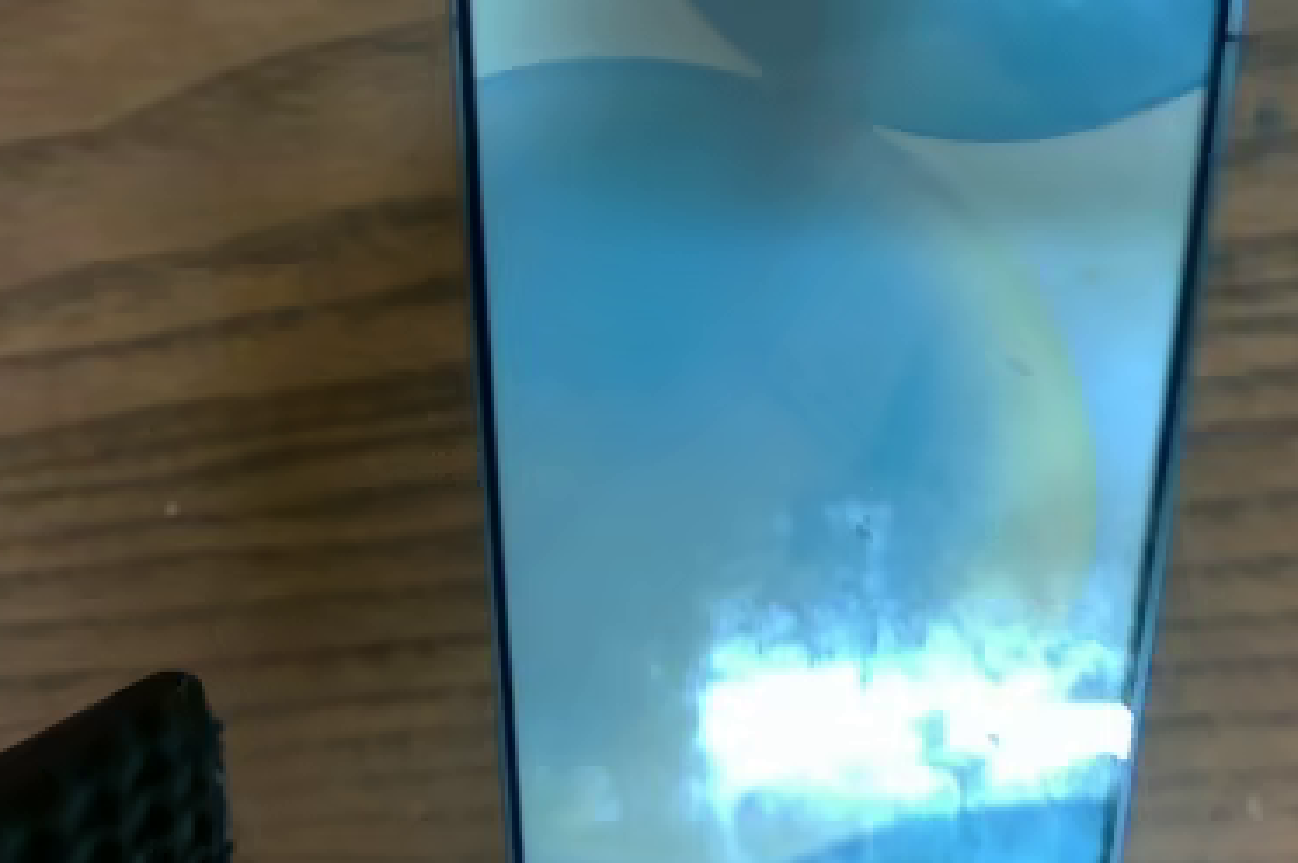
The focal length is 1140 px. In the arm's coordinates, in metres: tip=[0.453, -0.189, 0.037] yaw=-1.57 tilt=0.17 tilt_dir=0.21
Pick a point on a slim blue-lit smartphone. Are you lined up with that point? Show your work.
Slim blue-lit smartphone: pixel (833, 405)
Spot straight below the gripper: (767, 558)
Gap right in the picture: about 0.007 m
Gap up in the picture: about 0.019 m
Picture right, in the arm's axes = (cos(yaw), sin(yaw)) = (cos(-1.57), sin(-1.57)) = (0.001, -1.000)
Picture up, in the arm's axes = (-sin(yaw), cos(yaw)) = (1.000, 0.001)
Move = gap right * picture right + gap up * picture up = 0.007 * (0.001, -1.000) + 0.019 * (1.000, 0.001) = (0.019, -0.007) m
Target = tip + move = (0.453, -0.189) + (0.019, -0.007) = (0.472, -0.196) m
Length of the move = sqrt(0.019^2 + (-0.007)^2) = 0.02025 m
Lined up (within 0.02 m)? 0.02025 >= 0.02, so no
